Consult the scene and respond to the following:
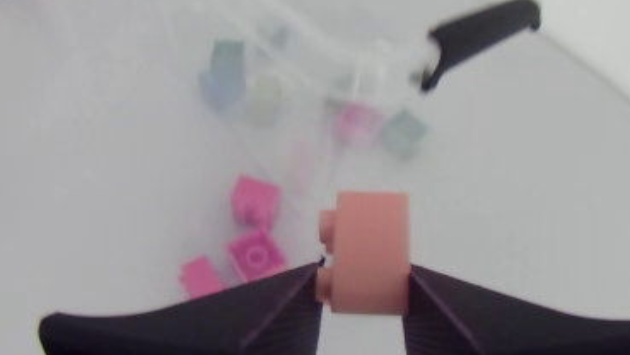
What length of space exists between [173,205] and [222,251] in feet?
0.180

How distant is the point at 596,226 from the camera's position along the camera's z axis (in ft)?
1.025

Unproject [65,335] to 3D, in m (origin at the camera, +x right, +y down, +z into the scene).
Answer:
(-0.035, 0.021, 0.042)

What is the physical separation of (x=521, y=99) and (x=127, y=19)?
1.588 feet

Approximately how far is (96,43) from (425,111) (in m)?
0.375

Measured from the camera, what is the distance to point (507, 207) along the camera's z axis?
31.5 centimetres

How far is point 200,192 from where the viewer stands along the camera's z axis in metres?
0.292

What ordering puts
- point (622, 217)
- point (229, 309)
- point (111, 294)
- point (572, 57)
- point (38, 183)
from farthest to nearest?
1. point (572, 57)
2. point (622, 217)
3. point (38, 183)
4. point (111, 294)
5. point (229, 309)

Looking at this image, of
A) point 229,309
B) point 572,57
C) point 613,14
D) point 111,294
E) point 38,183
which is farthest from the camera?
point 572,57

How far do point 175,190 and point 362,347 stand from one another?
18.0 centimetres

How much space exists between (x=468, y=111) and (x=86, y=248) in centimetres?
37.6

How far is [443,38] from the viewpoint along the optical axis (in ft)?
0.451

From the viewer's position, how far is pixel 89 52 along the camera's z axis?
0.370m

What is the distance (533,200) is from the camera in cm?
32.2

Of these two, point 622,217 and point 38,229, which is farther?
point 622,217

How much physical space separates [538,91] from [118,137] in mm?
470

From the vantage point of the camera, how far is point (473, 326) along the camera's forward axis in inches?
2.08

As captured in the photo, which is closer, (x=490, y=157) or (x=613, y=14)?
(x=490, y=157)

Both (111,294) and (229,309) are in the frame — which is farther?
(111,294)

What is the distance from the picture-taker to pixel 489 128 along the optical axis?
1.203 feet

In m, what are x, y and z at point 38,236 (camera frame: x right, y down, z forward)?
(-0.224, 0.047, 0.251)

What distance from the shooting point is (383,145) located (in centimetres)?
33.7

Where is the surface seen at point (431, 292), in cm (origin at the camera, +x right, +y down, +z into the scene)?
(2.3, 2.4, 7.4)
